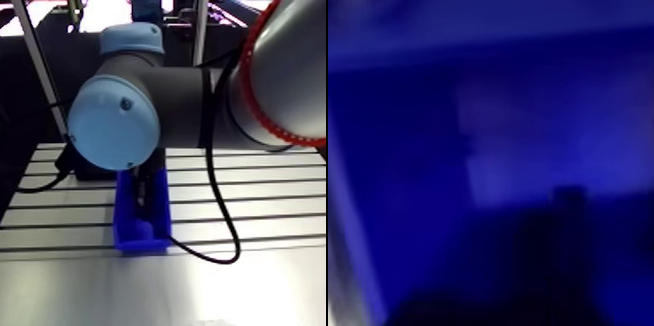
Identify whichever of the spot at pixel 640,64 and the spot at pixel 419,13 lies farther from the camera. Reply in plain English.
Farther: the spot at pixel 640,64
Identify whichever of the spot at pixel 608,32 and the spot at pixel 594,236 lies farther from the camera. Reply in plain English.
Farther: the spot at pixel 594,236
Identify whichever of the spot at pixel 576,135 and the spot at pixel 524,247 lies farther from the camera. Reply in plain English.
Farther: the spot at pixel 576,135
